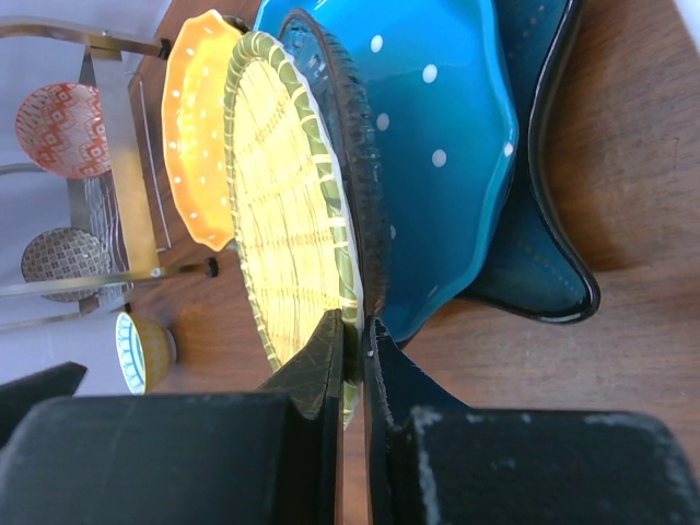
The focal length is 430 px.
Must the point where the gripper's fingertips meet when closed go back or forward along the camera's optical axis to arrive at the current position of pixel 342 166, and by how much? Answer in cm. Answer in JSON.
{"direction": "back", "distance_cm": 2.3}

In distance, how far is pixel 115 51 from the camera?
0.474 m

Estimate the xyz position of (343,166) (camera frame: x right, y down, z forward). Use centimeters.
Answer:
(-0.4, -3.0, 12.6)

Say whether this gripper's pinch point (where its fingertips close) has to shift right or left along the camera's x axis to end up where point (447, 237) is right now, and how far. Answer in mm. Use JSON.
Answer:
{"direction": "right", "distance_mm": 39}

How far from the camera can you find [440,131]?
18.2 cm

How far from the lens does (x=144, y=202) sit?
0.463 metres

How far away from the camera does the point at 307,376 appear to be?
90mm

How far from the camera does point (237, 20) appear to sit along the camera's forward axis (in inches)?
12.97

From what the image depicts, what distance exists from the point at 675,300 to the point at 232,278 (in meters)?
0.384

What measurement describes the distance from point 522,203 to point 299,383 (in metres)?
0.130

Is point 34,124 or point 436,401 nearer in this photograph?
point 436,401

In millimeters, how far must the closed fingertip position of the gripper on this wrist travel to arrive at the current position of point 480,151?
80

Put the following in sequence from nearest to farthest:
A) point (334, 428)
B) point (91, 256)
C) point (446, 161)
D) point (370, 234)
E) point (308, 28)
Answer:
point (334, 428)
point (370, 234)
point (308, 28)
point (446, 161)
point (91, 256)

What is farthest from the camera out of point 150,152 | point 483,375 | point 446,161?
point 150,152

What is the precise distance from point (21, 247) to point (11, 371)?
0.202m

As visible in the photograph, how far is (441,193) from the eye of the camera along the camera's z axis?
184mm

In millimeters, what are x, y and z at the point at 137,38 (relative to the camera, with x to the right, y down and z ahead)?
(-247, -257, 473)

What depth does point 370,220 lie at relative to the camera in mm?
131

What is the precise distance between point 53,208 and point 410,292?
79.4cm

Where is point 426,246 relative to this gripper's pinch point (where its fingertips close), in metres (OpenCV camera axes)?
(0.031, -0.028, 0.043)

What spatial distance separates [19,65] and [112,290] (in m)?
0.328

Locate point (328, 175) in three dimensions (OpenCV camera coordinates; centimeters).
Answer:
(-0.9, -2.7, 12.3)

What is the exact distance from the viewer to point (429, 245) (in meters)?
0.190

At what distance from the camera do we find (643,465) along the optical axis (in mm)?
30

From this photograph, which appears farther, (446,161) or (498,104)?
(446,161)

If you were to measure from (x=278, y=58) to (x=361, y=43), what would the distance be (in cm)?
7.8
